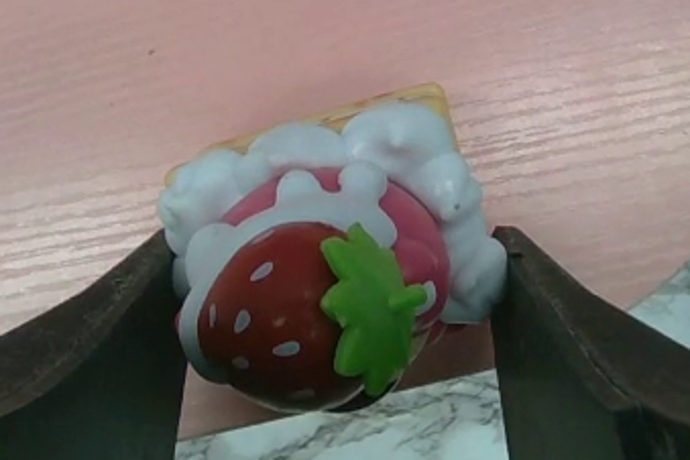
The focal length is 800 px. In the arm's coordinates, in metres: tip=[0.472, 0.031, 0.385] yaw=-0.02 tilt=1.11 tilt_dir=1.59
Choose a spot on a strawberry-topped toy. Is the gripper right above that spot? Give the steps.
Strawberry-topped toy: pixel (320, 279)
Going straight down, the gripper lands at: (343, 242)
Gap right in the image: about 0.003 m
Gap up in the image: about -0.010 m
Image right, in the arm's axes = (cos(yaw), sin(yaw)) = (cos(-0.02), sin(-0.02)) = (1.000, -0.020)
Image up, in the arm's axes = (-sin(yaw), cos(yaw)) = (0.020, 1.000)
Move = gap right * image right + gap up * image up = 0.003 * (1.000, -0.020) + (-0.010) * (0.020, 1.000) = (0.003, -0.010) m
Target = tip + move = (0.472, 0.031) + (0.003, -0.010) = (0.475, 0.021) m
Distance to move = sqrt(0.003^2 + (-0.010)^2) = 0.010 m
Lined up (within 0.02 m)? 0.010 < 0.02, so yes
